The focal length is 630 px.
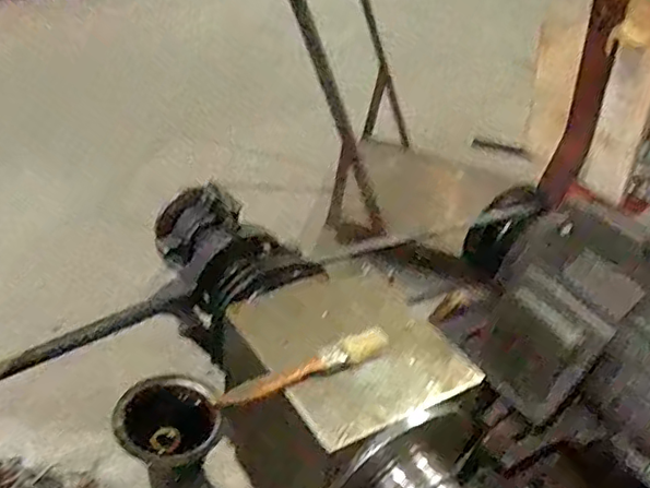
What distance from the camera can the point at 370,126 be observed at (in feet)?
8.849

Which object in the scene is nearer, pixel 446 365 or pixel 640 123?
pixel 446 365

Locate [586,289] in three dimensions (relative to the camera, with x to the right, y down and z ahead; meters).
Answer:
(0.273, 0.053, 0.672)

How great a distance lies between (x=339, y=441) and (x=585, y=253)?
40.5 centimetres

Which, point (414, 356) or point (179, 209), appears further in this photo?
point (179, 209)

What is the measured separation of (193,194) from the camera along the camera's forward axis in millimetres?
739

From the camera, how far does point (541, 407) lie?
0.650 m

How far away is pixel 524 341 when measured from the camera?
2.149 ft

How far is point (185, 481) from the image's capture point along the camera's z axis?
0.731 metres

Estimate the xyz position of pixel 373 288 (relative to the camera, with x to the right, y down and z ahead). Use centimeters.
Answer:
(4.5, 4.6, 59.4)

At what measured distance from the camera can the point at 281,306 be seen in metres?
0.551

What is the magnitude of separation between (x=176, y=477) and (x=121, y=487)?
0.944 m

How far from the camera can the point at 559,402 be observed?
0.653 meters

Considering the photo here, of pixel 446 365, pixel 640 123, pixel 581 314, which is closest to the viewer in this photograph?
pixel 446 365

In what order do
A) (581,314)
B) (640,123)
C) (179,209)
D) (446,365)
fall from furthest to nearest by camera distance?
(640,123) → (179,209) → (581,314) → (446,365)

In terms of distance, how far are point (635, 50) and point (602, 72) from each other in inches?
2.24

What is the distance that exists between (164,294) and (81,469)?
1.084 m

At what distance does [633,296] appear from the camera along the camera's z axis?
0.662 meters

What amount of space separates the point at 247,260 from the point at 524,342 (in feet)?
1.014

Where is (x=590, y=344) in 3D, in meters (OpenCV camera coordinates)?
(0.264, 0.104, 0.629)

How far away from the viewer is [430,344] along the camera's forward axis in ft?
1.771

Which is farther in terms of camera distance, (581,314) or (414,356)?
(581,314)

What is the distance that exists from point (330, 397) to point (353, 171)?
1691 millimetres
